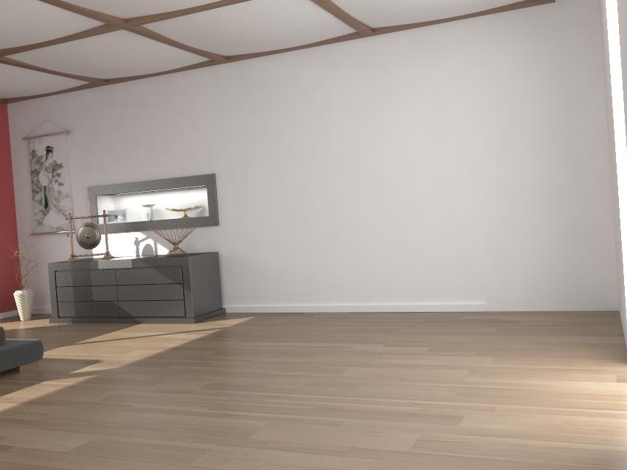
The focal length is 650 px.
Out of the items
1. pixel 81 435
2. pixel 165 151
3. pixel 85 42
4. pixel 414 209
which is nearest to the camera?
pixel 81 435

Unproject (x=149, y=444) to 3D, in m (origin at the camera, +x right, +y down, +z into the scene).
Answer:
(-0.69, 0.88, 2.74)

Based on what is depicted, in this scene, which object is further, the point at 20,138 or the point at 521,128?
the point at 20,138

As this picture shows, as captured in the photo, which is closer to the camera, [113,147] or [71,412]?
[71,412]

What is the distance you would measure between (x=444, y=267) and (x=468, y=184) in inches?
28.7

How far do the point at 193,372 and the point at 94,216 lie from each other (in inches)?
124

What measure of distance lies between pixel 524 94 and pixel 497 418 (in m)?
3.20

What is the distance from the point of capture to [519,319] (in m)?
4.93

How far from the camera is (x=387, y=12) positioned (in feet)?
15.5

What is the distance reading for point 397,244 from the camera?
18.6 feet

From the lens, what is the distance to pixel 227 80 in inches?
245

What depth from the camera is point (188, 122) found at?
6.43 metres

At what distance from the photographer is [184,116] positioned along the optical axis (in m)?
6.45

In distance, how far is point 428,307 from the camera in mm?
5565

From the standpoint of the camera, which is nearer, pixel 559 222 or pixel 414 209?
pixel 559 222

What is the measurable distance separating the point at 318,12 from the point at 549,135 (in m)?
2.05

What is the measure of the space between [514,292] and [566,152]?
3.88ft

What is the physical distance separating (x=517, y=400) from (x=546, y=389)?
226 millimetres

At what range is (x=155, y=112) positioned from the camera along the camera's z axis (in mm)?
6584

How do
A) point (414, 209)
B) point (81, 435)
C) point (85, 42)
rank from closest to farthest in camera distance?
point (81, 435) → point (85, 42) → point (414, 209)

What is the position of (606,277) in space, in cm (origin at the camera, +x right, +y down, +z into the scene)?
(225, 33, 501)

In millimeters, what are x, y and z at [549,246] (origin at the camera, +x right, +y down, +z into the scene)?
(1874, 89, 5162)

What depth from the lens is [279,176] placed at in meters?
6.07
